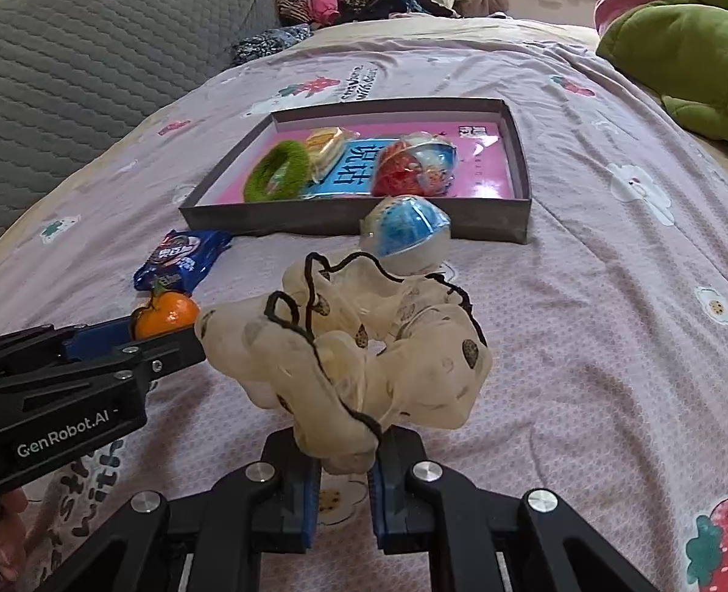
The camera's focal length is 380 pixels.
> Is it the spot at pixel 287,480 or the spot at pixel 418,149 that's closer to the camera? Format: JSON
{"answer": "spot at pixel 287,480"}
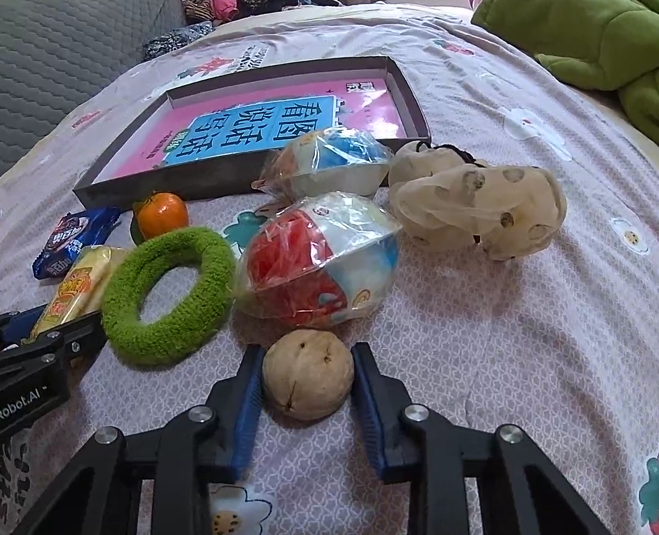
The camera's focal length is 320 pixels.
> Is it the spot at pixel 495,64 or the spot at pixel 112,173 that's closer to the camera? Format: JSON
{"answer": "spot at pixel 112,173"}
